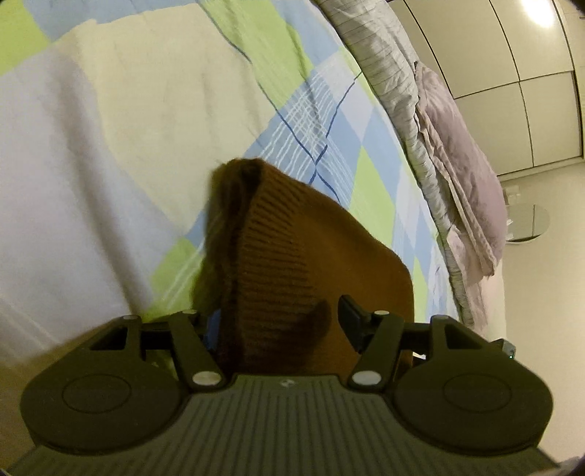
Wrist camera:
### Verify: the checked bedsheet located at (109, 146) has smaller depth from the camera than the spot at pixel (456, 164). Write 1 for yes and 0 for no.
1

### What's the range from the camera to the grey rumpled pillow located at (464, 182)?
688 millimeters

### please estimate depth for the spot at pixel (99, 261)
99 millimeters

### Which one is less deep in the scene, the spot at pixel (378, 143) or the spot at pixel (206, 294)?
The spot at pixel (206, 294)

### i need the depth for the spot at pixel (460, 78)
1455 millimeters

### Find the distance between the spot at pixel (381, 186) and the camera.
449 millimeters

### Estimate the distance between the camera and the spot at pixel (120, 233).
110 millimeters

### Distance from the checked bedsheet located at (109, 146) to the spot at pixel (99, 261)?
56 millimeters

